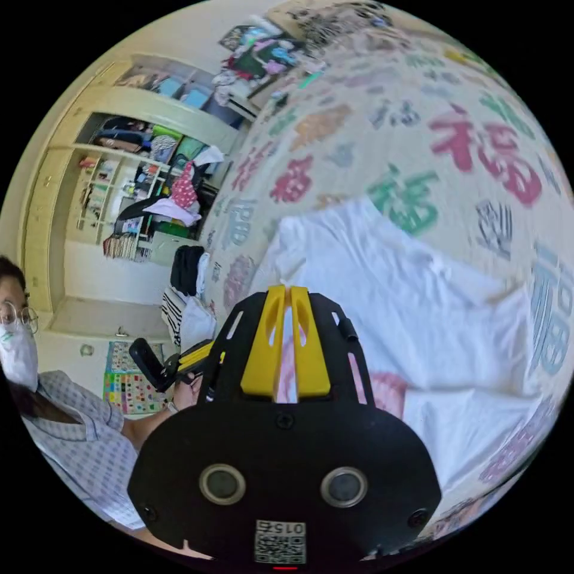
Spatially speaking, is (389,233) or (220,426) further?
(389,233)

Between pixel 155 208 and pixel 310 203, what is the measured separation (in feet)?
3.68

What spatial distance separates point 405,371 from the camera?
15.1 centimetres

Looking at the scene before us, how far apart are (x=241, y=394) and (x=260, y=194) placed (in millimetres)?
467

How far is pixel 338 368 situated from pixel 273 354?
0.096 feet

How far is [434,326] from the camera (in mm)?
137

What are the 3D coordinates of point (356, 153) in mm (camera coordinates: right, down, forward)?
(128, -245, 222)

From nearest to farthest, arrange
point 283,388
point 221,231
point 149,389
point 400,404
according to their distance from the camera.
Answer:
1. point 400,404
2. point 283,388
3. point 221,231
4. point 149,389

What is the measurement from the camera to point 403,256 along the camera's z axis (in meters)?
0.17

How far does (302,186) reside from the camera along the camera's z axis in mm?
306

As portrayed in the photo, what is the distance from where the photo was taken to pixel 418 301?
0.15 metres

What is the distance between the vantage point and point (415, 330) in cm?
15.2

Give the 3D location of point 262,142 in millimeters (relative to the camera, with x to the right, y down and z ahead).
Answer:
(-85, -568, 489)

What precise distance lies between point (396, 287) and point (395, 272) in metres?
0.02

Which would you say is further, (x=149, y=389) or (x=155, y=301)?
(x=155, y=301)

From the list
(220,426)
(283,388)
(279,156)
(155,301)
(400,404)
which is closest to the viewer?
(220,426)

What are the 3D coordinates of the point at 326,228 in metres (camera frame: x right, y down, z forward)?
(0.068, -0.101, 0.253)

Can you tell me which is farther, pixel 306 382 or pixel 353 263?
pixel 353 263

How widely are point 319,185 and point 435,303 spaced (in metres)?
0.27

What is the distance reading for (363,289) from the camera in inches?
7.96

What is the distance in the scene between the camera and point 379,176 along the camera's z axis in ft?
0.63

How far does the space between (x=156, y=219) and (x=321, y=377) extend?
2616 mm

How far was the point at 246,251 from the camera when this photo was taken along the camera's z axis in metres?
0.41
